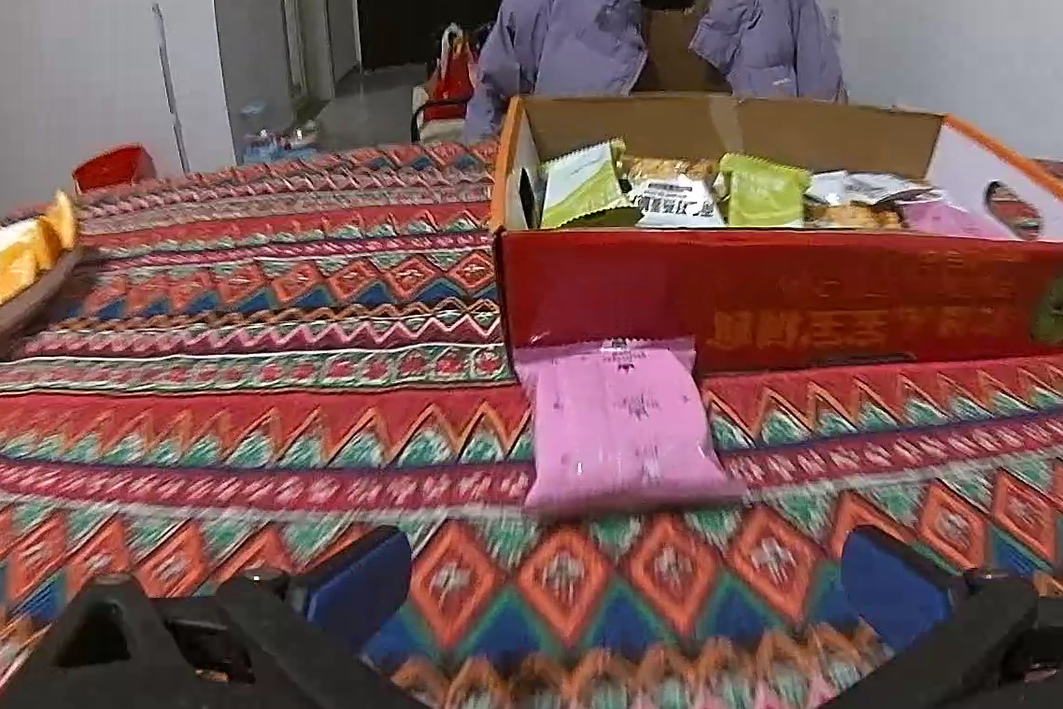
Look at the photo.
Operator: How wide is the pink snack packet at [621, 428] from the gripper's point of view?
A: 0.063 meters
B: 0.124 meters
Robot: A
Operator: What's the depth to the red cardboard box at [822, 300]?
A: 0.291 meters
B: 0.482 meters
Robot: A
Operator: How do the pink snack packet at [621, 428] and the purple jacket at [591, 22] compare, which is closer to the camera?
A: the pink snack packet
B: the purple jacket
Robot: A
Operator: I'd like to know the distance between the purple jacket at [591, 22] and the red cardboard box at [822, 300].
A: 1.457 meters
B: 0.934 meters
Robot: B
